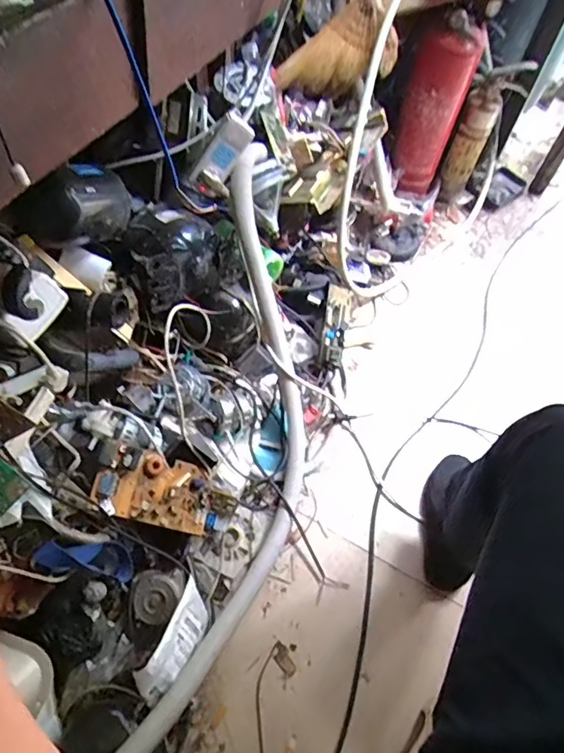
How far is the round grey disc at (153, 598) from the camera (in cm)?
80.5
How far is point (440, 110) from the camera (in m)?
1.135
